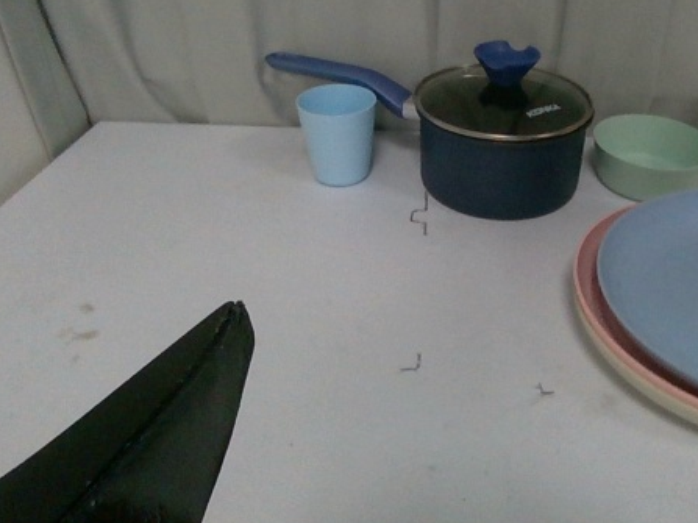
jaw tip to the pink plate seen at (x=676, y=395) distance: 12.4 inches.
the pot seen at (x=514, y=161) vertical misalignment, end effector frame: Down by 7.4 inches.
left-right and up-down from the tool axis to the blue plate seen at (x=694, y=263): Right by 7.9 inches, down by 9.5 inches.
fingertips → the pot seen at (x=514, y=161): 17.4 inches.
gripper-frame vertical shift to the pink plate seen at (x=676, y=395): Down by 8.8 inches.
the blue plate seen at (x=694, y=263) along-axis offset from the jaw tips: 12.7 inches.
